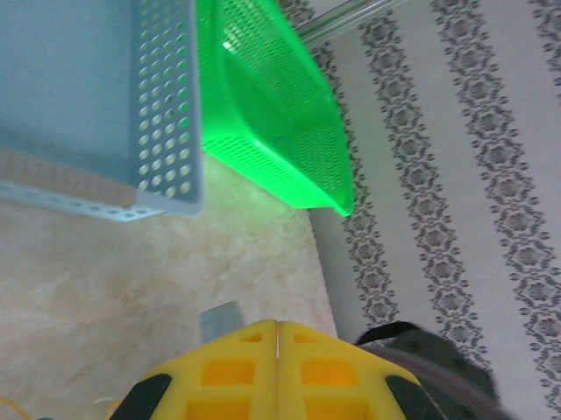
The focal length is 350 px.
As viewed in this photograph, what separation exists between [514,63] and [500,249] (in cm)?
31.8

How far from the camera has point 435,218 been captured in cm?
63.9

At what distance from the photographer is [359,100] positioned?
0.702 metres

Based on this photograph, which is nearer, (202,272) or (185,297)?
(185,297)

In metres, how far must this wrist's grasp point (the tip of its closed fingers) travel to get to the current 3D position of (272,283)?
0.403

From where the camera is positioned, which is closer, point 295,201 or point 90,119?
point 90,119

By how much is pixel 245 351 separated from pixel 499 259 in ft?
2.146

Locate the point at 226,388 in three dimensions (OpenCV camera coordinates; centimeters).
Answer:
(-0.8, 3.1, 6.0)

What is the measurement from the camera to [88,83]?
0.972 feet

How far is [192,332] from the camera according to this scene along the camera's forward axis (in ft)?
1.108

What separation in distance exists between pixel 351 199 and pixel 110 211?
1.397 feet

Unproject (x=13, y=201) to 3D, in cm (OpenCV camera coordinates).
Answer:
(-17.4, -0.7, 22.7)

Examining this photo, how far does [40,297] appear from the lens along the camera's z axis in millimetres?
228

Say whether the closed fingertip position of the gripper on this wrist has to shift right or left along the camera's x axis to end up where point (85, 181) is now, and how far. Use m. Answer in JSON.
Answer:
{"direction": "left", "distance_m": 0.103}

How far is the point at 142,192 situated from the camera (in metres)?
0.217

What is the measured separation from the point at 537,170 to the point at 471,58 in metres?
0.226

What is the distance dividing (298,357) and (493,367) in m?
0.693

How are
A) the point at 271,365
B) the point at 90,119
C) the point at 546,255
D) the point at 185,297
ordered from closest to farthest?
1. the point at 271,365
2. the point at 90,119
3. the point at 185,297
4. the point at 546,255

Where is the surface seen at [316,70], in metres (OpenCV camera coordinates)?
(0.072, -0.249, 0.599)

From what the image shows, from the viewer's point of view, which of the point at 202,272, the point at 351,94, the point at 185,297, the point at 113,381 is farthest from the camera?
the point at 351,94

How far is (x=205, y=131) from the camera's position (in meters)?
0.370

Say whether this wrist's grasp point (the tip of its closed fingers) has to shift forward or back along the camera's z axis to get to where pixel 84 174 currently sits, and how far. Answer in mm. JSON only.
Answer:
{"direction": "forward", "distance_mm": 91}

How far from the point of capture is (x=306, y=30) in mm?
722

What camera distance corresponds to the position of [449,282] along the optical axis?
0.629m

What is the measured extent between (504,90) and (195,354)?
0.698 metres

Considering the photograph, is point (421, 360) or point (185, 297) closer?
point (421, 360)

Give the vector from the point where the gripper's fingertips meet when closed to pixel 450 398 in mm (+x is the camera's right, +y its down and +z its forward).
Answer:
(89, 61, 81)
